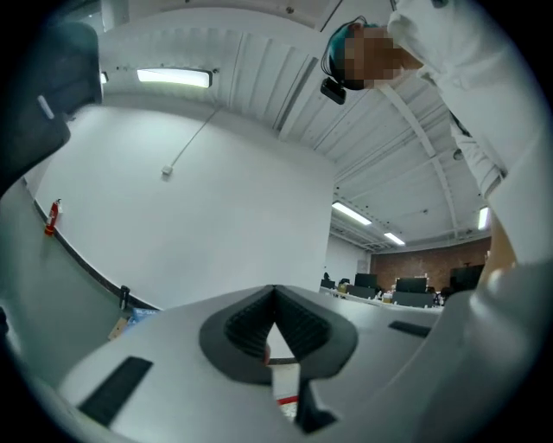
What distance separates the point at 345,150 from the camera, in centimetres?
164.9 centimetres, roughly.

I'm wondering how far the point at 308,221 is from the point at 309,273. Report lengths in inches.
~22.8 inches

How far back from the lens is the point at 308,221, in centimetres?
144.7 centimetres or so.

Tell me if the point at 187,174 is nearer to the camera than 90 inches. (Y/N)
Y

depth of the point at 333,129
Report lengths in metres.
1.408 metres from the camera.

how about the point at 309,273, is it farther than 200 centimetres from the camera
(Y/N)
N

